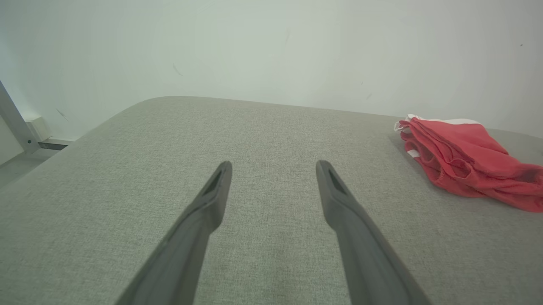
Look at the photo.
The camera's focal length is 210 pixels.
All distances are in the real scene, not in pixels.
1. Estimate the distance that separates the point at (x=57, y=65) and the point at (x=484, y=158).
Approximately 109.8 cm
2. How much deeper does the point at (x=127, y=76) sit in the image than the point at (x=289, y=252)?
Approximately 46.0 cm
3. how far the point at (x=316, y=105) from the point at (x=127, y=76)
Approximately 62.0 cm
4. Which of the point at (x=57, y=65) and the point at (x=484, y=158) is at the greater distance from the camera?
The point at (x=57, y=65)
5. What depth does the camera see the point at (x=489, y=73) at?
Approximately 56.2 cm
